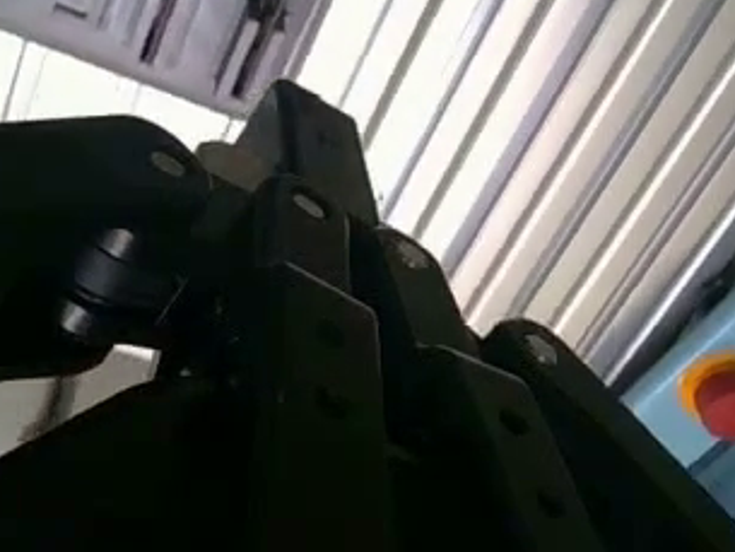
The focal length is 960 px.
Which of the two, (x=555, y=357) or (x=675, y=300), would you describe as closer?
(x=555, y=357)

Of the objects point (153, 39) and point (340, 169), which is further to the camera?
point (153, 39)

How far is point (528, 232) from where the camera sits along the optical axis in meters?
0.425

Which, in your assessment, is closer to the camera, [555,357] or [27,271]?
[27,271]

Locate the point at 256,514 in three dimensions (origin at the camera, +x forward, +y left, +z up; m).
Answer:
(0.068, 0.008, -0.017)

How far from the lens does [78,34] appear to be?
0.344m

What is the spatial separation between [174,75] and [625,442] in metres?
0.285

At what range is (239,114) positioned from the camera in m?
0.373

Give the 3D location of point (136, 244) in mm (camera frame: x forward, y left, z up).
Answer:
(106, 26, 4)

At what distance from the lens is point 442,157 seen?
40.1 centimetres

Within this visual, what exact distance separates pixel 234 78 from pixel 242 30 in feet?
0.059

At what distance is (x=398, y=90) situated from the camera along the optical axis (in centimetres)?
38.2

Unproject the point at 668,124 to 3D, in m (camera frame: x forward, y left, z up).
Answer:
(0.401, -0.123, 0.063)

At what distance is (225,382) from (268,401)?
13 mm

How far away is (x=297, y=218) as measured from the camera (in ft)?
0.379

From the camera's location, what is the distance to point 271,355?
0.085 metres

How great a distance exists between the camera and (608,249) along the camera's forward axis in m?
0.435

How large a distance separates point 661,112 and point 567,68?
0.045 metres

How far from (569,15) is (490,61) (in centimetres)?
3.5

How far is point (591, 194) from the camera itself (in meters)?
0.419

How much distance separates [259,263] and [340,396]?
0.081 feet

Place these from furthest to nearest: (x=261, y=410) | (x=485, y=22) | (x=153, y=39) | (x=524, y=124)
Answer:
(x=524, y=124) > (x=485, y=22) > (x=153, y=39) > (x=261, y=410)

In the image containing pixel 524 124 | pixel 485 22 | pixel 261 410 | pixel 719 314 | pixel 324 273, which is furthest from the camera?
pixel 719 314
